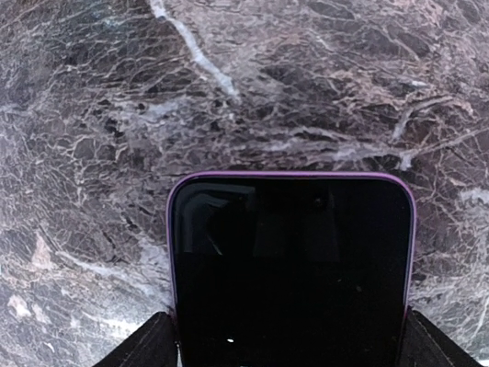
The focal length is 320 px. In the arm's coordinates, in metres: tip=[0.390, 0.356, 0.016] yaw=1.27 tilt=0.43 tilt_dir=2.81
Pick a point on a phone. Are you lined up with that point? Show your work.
Phone: pixel (289, 282)
Where the gripper would land: (286, 332)
Gap right in the image ≈ 0.000 m
Gap up in the image ≈ 0.020 m
Image right, in the arm's axes = (cos(yaw), sin(yaw)) = (cos(1.27), sin(1.27)) = (0.296, 0.955)
Image up, in the arm's axes = (-sin(yaw), cos(yaw)) = (-0.955, 0.296)
Move = gap right × image right + gap up × image up = 0.000 × (0.296, 0.955) + 0.020 × (-0.955, 0.296) = (-0.019, 0.006) m
New position = tip + move = (0.390, 0.356) + (-0.019, 0.006) = (0.371, 0.362) m
Distance to move = √((-0.019)² + 0.006²) = 0.01992 m
Lined up (within 0.02 m)? 0.01992 < 0.02, so yes
